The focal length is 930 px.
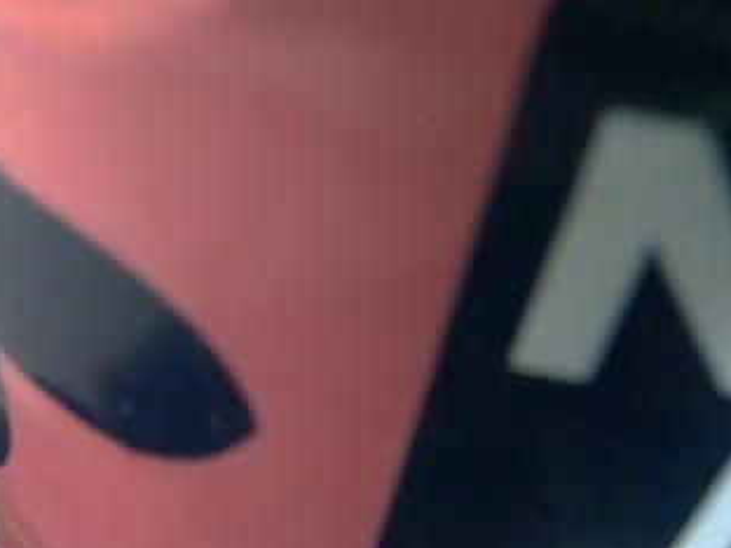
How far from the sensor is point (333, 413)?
4.7 cm

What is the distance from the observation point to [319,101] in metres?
0.04

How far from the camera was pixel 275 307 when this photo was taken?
0.145 feet

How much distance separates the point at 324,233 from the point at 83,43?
0.54 inches

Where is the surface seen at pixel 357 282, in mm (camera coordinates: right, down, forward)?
(0, 0, 43)

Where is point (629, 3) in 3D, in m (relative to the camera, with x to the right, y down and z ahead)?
(0.010, -0.010, 0.037)

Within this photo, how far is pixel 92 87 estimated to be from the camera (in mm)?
41

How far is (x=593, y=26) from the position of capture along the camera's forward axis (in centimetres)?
3.7

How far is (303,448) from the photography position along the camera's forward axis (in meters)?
0.05

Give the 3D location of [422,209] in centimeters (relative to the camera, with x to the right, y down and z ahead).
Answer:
(0.2, -0.3, 4.1)

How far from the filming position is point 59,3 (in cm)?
4.0

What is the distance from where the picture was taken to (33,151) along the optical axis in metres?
0.04

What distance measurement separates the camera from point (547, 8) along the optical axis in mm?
37
